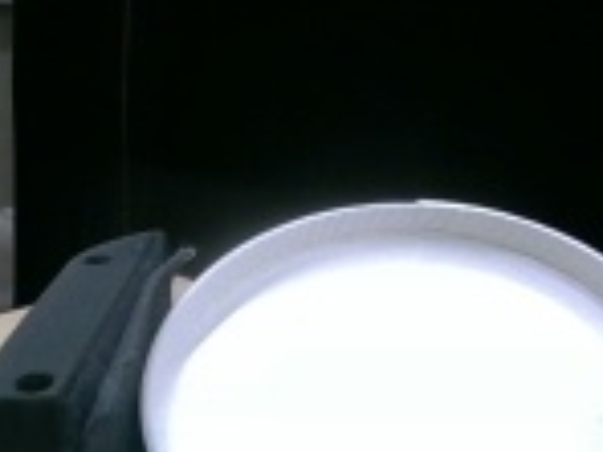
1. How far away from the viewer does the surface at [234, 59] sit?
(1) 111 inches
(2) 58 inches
(2)
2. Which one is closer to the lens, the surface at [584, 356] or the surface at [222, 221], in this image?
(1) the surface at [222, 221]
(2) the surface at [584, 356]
(2)
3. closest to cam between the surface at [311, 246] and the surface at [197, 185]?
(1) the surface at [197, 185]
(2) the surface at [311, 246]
(2)
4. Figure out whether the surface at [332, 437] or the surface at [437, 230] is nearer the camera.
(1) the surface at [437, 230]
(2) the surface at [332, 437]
(2)
